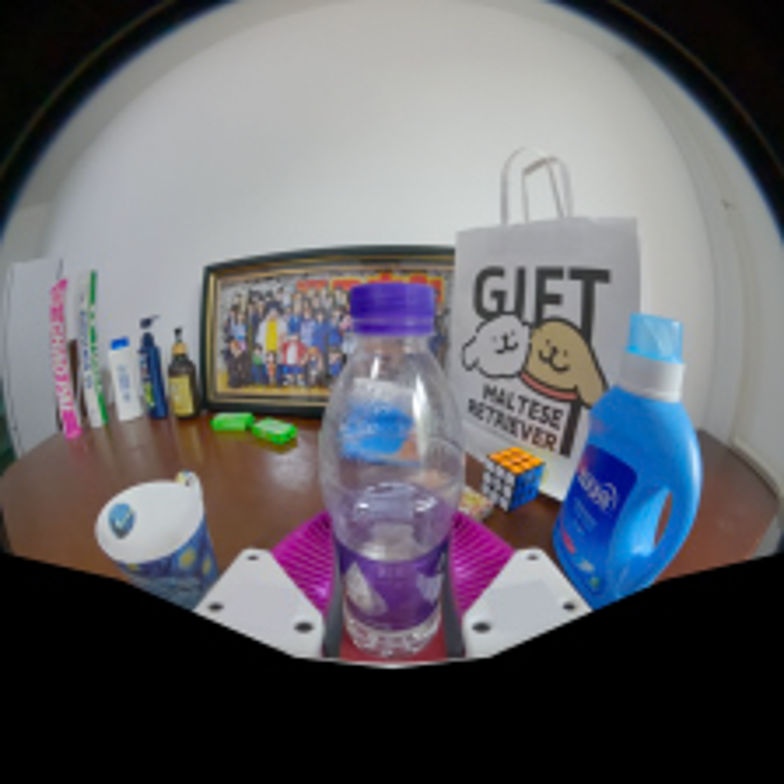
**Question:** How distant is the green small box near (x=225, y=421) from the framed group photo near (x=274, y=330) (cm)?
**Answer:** 21 centimeters.

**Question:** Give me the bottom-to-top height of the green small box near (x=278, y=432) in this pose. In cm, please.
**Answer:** 2 centimeters.

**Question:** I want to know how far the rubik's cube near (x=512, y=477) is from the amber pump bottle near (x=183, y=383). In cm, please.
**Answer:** 64 centimeters.

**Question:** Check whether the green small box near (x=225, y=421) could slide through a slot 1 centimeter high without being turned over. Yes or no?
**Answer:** No.

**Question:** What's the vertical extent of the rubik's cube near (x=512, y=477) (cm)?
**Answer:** 6 centimeters.

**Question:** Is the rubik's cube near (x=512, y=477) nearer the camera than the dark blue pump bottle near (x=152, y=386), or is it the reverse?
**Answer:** The rubik's cube.

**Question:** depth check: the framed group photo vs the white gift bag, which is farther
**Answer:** The framed group photo.

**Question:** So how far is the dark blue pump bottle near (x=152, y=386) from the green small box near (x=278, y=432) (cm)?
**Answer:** 37 centimeters.

